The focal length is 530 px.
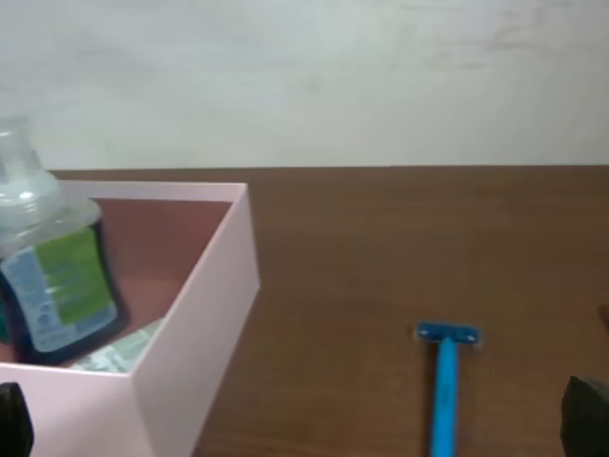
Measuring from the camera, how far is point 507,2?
1.690 ft

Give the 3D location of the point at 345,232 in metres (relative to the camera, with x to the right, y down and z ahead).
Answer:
(0.038, 0.004, 0.493)

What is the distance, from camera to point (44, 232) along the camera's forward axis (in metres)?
0.317

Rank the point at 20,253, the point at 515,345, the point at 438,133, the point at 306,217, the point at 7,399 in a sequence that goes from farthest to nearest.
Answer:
the point at 438,133 > the point at 306,217 > the point at 515,345 > the point at 20,253 > the point at 7,399

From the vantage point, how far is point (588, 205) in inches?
20.14

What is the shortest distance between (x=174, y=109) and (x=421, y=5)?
0.301 metres

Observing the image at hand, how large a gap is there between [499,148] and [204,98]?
34.0 centimetres

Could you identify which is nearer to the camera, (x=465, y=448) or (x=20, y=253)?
(x=465, y=448)

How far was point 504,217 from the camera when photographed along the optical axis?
1.639ft

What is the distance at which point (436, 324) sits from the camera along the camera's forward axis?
36.0 cm

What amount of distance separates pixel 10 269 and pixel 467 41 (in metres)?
0.467

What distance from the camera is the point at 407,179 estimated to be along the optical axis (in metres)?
0.585

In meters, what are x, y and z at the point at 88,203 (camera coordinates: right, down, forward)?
(-0.146, -0.017, 0.348)

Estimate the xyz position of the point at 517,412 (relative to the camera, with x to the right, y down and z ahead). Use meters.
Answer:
(0.121, 0.105, 0.306)

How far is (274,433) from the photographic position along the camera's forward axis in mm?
301

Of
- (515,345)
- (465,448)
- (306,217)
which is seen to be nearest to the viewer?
(465,448)

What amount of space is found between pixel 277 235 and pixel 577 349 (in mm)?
260

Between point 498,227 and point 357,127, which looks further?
point 357,127

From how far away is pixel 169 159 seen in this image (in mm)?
657

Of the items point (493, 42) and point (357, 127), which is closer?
point (493, 42)

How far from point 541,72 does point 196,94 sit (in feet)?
1.231

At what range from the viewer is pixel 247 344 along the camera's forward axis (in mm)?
368

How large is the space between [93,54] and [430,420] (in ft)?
1.757
